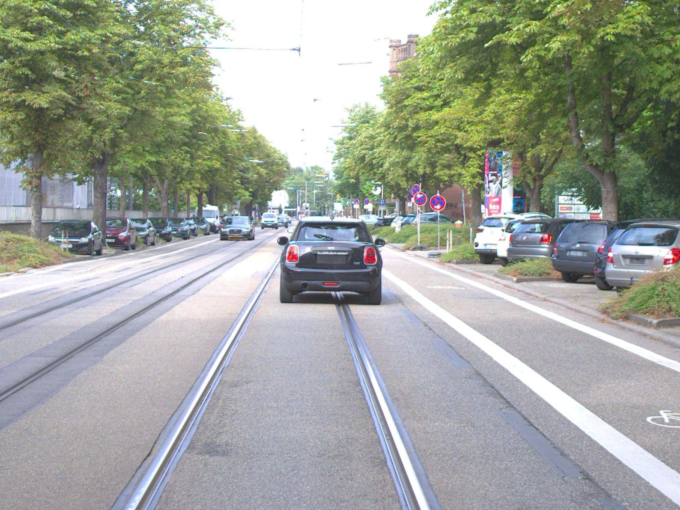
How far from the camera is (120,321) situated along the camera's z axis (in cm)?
1948

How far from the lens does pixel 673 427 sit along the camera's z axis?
1074cm

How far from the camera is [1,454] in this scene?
9127mm

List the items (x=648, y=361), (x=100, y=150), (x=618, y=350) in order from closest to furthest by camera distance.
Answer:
(x=648, y=361), (x=618, y=350), (x=100, y=150)

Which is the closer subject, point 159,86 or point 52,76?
point 52,76

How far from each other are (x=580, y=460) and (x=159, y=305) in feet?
45.1

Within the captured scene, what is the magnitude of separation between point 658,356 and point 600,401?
14.5 feet

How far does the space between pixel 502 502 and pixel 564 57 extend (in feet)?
108

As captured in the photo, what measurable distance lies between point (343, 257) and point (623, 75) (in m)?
16.9

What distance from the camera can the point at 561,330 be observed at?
19442 millimetres

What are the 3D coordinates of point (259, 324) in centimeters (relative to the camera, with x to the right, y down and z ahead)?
(-105, 90, 1911)

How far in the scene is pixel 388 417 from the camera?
36.1 feet

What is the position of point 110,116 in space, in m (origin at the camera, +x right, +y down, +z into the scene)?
(-9.04, -5.40, 57.81)

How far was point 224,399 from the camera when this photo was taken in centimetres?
1174

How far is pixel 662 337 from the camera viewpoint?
1907 cm

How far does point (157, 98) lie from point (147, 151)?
1477 cm

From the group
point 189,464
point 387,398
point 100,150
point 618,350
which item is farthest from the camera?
point 100,150

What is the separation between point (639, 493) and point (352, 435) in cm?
236

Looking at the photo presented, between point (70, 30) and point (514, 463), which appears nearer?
point (514, 463)

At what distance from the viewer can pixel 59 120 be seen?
4766 centimetres

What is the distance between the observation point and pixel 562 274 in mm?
34368

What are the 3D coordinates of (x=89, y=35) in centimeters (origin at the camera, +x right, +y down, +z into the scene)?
(-797, -692, 4665)
